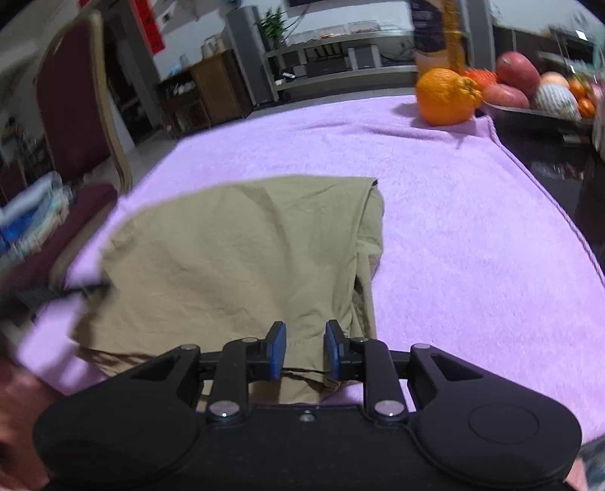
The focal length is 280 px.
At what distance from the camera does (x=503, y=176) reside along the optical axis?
247mm

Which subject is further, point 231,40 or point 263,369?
point 231,40

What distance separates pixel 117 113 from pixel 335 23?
9.163ft

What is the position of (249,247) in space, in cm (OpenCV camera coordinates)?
(-4.5, -1.0, 21.4)

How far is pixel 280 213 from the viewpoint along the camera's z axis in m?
0.223

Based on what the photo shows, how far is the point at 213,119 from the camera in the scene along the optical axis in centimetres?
216.4

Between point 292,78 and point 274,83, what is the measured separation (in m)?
0.162

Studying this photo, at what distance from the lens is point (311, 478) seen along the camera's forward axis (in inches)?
1.46

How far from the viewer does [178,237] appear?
0.758ft

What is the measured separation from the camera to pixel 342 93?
1.961 m

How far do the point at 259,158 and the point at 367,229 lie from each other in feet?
0.888

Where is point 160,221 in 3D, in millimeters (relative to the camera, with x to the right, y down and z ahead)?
(-144, -38, 247)

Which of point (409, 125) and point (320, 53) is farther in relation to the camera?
point (320, 53)

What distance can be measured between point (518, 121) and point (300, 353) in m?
0.447

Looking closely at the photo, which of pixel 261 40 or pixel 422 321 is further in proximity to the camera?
pixel 261 40

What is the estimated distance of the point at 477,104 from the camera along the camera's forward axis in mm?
288

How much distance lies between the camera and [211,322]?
0.552 ft
